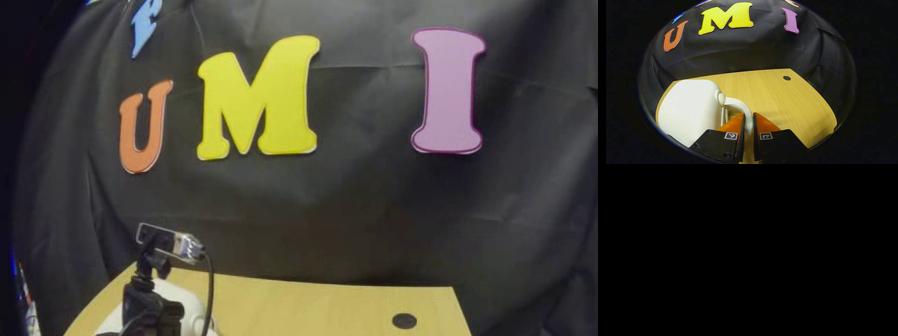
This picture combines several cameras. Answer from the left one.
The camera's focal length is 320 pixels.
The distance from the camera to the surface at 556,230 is 61.6 cm.
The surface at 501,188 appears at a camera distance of 65.0 cm.
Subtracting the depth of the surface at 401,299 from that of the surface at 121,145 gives 25.7 cm.
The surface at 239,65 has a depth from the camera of 78.9 cm.
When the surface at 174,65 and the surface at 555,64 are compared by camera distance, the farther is the surface at 174,65.
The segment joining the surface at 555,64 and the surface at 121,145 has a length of 123.0 cm.
